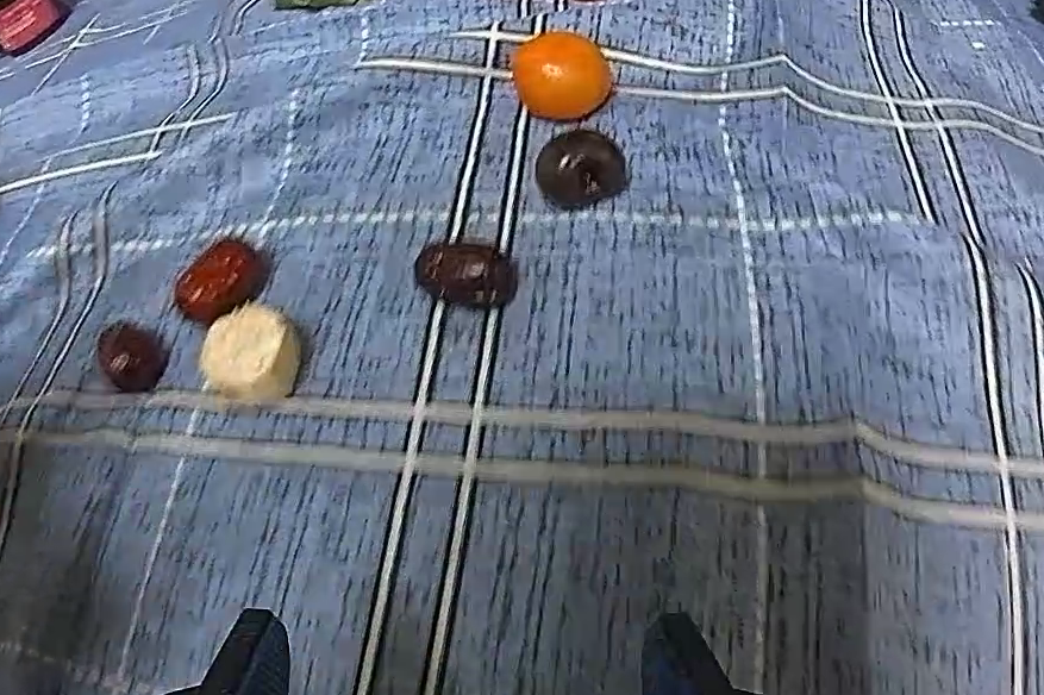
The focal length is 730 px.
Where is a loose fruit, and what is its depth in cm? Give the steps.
Position in the image: (235, 279)
Edges: (180, 314), (259, 250)
Size in pixels = √((259 − 180)² + (314 − 250)²) = 102 px
Real size ≈ 3.2 cm
Depth = focal length × real size / size in pixels = 730 × 3.2 / 102 = 22.9 cm
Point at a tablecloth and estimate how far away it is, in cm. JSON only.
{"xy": [830, 326], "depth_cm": 17.5}
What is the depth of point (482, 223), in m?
0.22
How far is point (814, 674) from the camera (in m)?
0.14
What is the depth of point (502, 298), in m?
0.20
